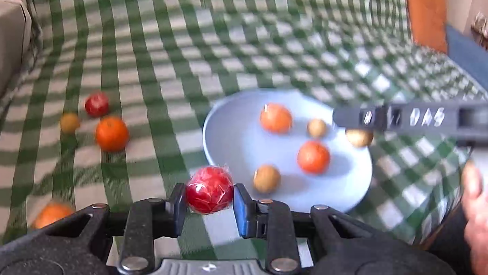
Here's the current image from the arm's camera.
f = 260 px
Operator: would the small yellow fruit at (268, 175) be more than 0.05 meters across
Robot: no
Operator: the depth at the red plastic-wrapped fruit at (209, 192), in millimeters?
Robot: 138 millimeters
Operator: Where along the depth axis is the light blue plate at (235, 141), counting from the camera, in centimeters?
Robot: 29.8 centimeters
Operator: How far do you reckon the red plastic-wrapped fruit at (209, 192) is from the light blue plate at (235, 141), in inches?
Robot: 6.4 inches
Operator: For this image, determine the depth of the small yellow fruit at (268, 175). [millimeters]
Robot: 234 millimeters
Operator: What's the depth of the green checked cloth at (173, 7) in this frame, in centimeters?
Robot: 52.6 centimeters
